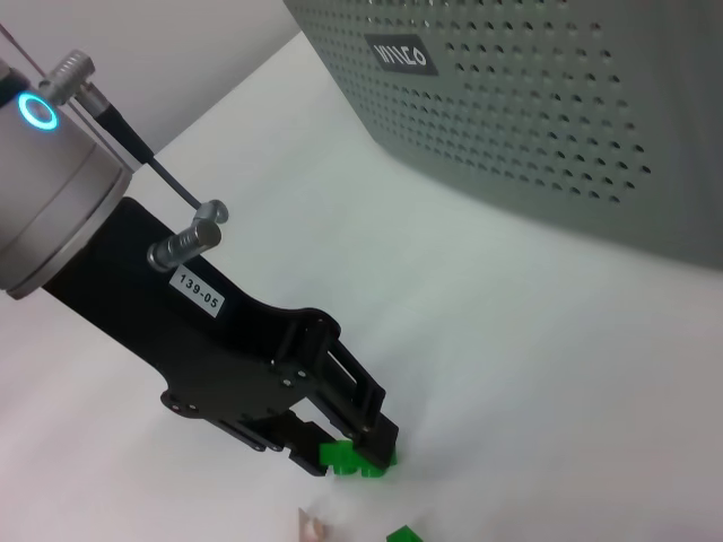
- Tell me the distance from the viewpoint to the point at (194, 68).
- Its depth is about 32 in.
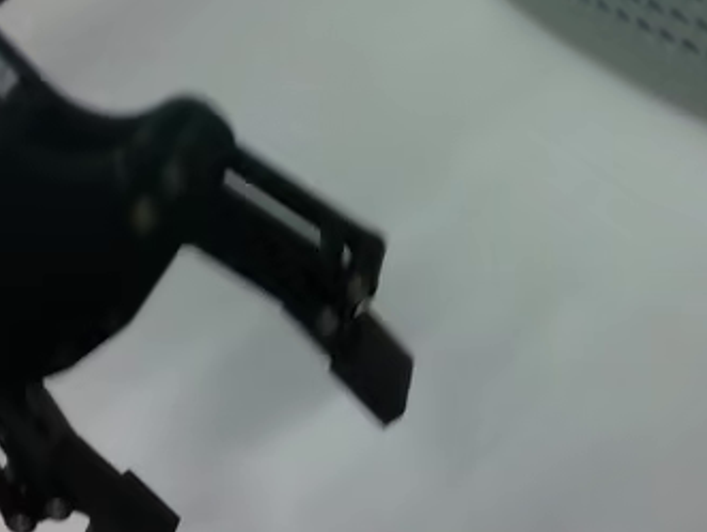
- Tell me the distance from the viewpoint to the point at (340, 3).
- Its depth is about 21 in.
